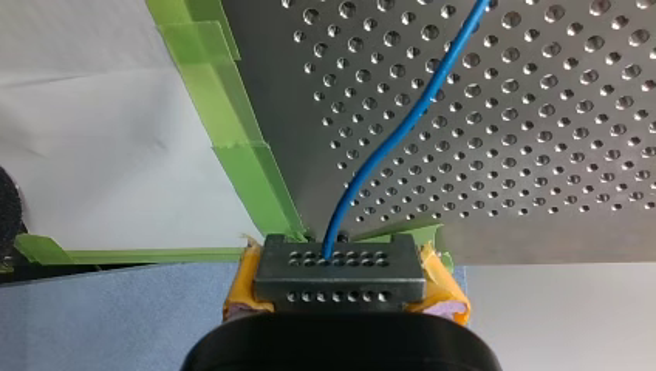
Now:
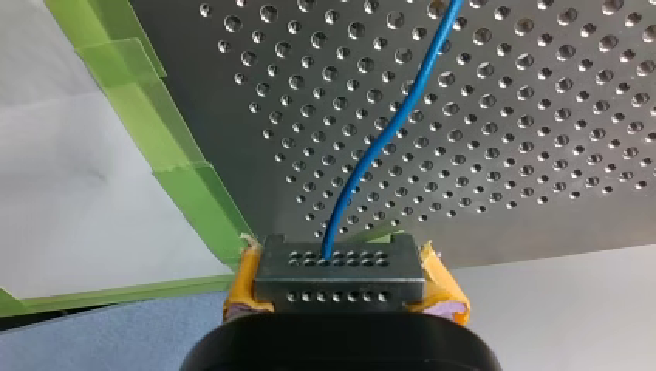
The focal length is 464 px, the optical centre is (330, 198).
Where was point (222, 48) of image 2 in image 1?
[297, 38]
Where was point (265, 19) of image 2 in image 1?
[343, 15]
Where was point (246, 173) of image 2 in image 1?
[300, 156]
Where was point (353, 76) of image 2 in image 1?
[419, 75]
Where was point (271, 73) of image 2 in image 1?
[340, 65]
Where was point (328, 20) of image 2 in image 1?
[404, 21]
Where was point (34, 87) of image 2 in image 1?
[112, 57]
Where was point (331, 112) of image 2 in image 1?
[392, 106]
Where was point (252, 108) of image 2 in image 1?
[316, 97]
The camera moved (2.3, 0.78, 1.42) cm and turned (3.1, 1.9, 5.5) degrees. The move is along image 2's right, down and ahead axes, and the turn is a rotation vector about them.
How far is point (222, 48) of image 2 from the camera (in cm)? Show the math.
In image 1: (297, 38)
Lens distortion: small
Corrected for the turn = (297, 38) rotated by (-3.1, -1.9, -5.5) degrees = (268, 70)
Parallax in x = 268 − 222 = 46 px
Pixels from centre = 268 − 330 = -62 px
Depth = (focal length × move right − pixels from centre × move ahead) / parallax = (464 × 2.3 − (-62) × 1.42) / 46 = (1067.2 − (-88.04)) / 46 = 1155.24 / 46 = 25.1 cm
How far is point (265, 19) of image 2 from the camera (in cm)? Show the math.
In image 1: (343, 15)
Lens distortion: small
Corrected for the turn = (343, 15) rotated by (-3.1, -1.9, -5.5) degrees = (311, 44)
Parallax in x = 311 − 265 = 46 px
Pixels from centre = 311 − 330 = -19 px
Depth = (focal length × move right − pixels from centre × move ahead) / parallax = (464 × 2.3 − (-19) × 1.42) / 46 = (1067.2 − (-26.98)) / 46 = 1094.18 / 46 = 23.8 cm
